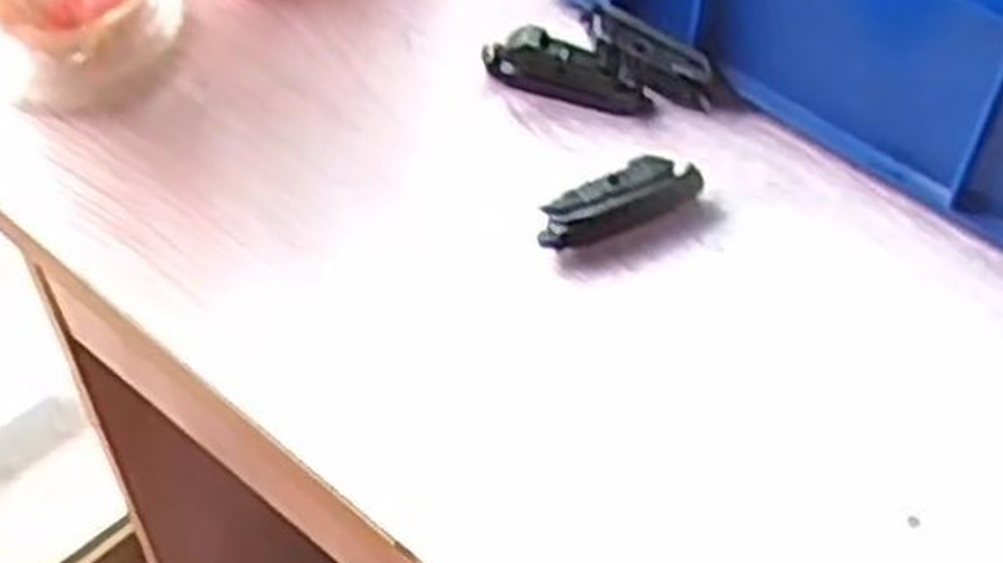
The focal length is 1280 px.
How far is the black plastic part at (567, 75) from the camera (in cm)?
59.4
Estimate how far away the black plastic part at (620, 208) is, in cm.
55.2
